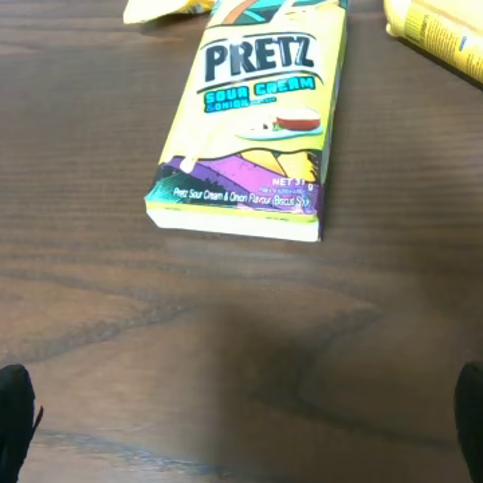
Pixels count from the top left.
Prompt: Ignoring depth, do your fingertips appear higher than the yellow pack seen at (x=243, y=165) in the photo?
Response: No.

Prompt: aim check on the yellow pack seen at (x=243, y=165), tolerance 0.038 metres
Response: Yes.

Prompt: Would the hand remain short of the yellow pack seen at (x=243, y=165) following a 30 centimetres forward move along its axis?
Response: No.

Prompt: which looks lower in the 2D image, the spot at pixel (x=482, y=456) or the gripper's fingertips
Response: The spot at pixel (x=482, y=456).

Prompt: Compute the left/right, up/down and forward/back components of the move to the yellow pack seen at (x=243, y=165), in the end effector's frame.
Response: Right by 0.002 metres, up by 0.022 metres, forward by 0.113 metres.

